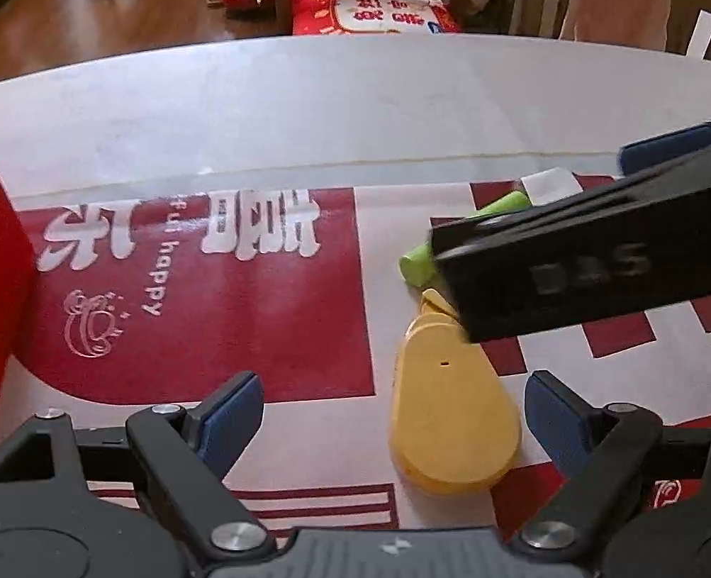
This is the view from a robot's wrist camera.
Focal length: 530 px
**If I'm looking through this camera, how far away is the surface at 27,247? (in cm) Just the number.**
24.4

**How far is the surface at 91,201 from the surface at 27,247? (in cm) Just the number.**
5.7

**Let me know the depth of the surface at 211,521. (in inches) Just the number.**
2.6

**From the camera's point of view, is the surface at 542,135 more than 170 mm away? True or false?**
True.

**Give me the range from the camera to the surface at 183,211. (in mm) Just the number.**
279

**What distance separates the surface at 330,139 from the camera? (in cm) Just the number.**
32.6

